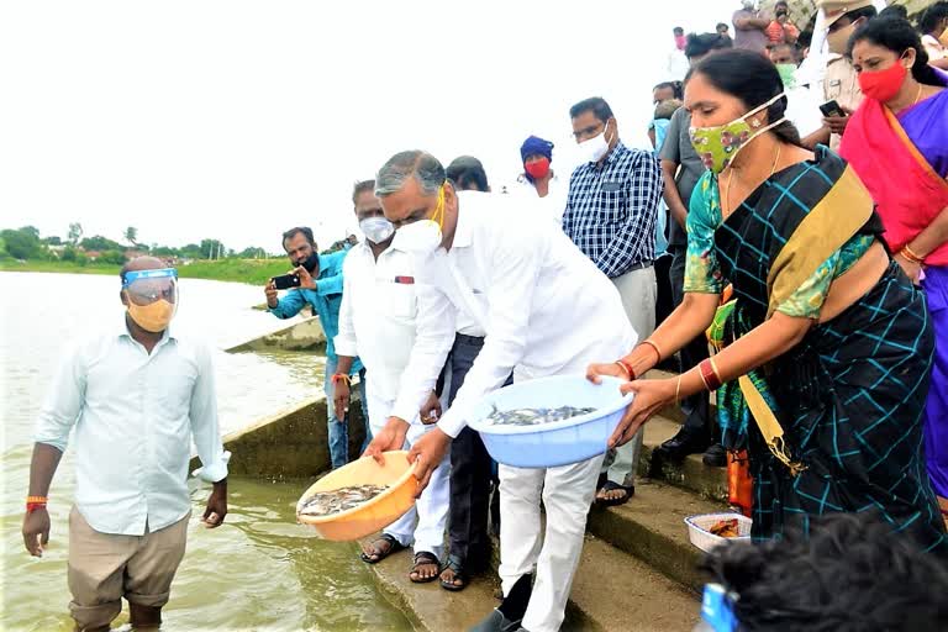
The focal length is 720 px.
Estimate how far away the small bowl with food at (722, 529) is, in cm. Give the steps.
Opposite edges: (688, 538), (751, 520)
Real size ~ 28.8 cm
Size in the image = sqrt((751 - 688)**2 + (538 - 520)**2) = 66 px
Distance from the camera = focal length * real size / size in the image = 720 * 28.8 / 66 = 314.2 cm
